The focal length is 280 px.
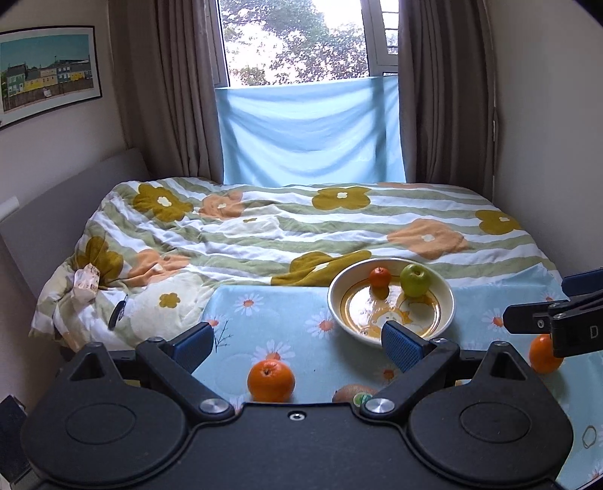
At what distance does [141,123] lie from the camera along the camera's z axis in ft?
4.515

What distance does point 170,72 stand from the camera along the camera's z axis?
47.42 inches

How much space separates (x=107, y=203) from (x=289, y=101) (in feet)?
3.676

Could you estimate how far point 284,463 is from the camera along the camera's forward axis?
0.045 m

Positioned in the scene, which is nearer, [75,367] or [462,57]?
[75,367]

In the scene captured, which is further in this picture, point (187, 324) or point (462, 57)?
point (462, 57)

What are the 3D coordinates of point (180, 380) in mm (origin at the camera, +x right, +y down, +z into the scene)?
(-33, 34, 71)

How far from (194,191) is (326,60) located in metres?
1.067

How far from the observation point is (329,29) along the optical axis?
3.897 feet

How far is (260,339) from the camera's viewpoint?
0.404m

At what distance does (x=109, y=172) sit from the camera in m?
1.218

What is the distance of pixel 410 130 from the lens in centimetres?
130.3

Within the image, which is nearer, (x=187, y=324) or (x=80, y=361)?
(x=80, y=361)

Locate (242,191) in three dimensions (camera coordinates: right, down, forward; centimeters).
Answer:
(-27.4, -35.3, 136.8)

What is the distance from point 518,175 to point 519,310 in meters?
1.335

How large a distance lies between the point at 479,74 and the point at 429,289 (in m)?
1.367

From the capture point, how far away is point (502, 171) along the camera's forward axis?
44.66 inches

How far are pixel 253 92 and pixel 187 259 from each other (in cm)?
108.2

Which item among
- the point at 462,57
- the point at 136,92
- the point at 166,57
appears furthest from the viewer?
the point at 136,92

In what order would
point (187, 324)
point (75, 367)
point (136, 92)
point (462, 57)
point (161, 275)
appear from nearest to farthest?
point (75, 367), point (187, 324), point (161, 275), point (462, 57), point (136, 92)

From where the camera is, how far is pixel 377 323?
39.6 cm

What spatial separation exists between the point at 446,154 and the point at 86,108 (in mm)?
2023

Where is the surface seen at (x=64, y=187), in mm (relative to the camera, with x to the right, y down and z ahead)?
(-1078, -343, 934)
